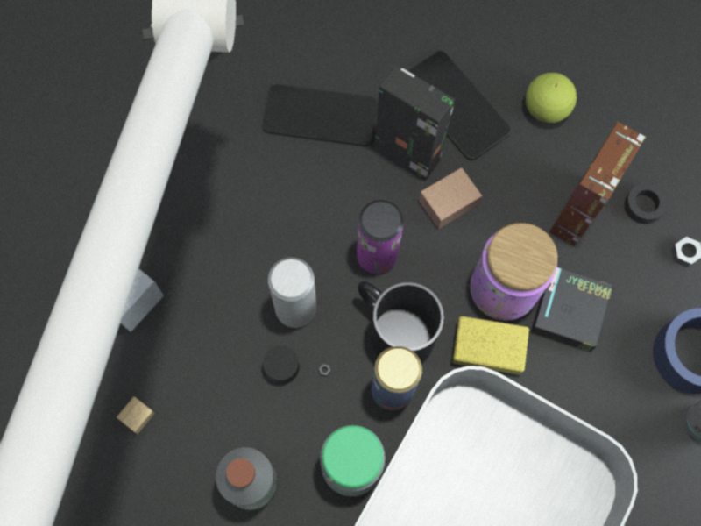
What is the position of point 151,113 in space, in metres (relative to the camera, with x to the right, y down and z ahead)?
(-0.151, -0.113, 0.706)

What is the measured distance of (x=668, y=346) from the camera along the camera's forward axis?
1140mm

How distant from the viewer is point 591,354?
1185mm

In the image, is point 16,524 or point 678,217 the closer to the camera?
point 16,524

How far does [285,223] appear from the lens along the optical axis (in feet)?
4.056

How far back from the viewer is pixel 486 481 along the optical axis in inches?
44.58

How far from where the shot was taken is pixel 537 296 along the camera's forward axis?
1.114 metres

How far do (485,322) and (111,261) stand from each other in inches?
25.08

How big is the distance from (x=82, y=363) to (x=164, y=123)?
0.692 ft

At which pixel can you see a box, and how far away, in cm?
(598, 183), 107.9 cm

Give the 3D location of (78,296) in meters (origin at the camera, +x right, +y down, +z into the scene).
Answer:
(-0.177, 0.022, 0.605)

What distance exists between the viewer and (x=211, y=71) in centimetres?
130.5

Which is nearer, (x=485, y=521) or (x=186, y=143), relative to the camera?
(x=485, y=521)

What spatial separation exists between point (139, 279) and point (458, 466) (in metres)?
0.452

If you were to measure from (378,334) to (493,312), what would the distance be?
6.73 inches

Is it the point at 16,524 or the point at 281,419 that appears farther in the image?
the point at 281,419

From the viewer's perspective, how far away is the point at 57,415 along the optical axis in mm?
558

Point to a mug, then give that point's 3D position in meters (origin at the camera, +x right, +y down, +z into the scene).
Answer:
(404, 317), at (0.069, 0.070, 1.194)

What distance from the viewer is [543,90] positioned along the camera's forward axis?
1235 millimetres
